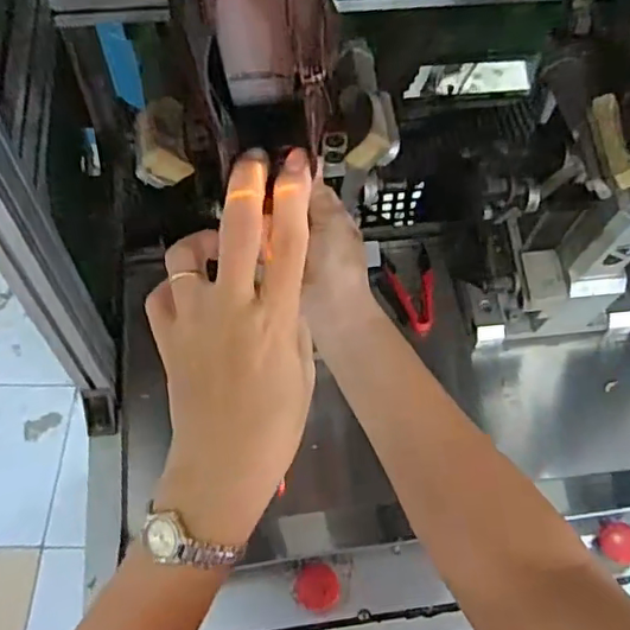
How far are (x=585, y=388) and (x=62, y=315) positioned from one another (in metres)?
0.548

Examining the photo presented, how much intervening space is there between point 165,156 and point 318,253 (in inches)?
4.74

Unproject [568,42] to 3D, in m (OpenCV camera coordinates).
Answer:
(0.253, -0.267, 0.690)

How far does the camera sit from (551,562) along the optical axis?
38.5 cm

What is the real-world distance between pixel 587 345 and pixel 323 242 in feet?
1.353

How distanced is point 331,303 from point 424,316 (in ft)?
0.976

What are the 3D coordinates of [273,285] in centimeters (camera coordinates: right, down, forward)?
(-1.9, -1.2, 32.0)

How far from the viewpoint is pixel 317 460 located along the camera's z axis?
0.988 meters

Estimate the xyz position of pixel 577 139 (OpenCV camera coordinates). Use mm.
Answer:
(181, -119, 475)

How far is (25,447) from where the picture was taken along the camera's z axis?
1.646 metres

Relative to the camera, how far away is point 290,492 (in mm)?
977

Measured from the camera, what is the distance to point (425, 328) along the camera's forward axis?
2.511 feet

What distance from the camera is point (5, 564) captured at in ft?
4.981

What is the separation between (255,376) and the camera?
32.3 cm

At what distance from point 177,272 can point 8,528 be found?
4.727 ft

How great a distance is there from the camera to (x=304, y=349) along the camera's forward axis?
347 mm

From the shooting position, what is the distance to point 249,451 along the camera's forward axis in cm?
32.5
